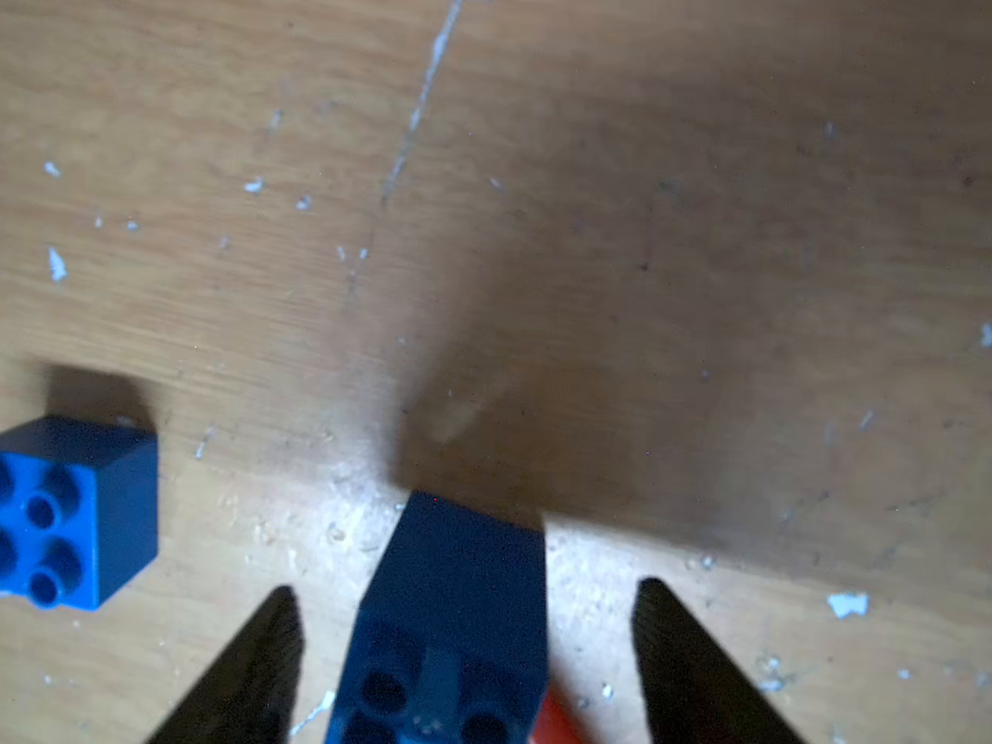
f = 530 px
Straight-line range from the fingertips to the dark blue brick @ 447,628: 11 millimeters.
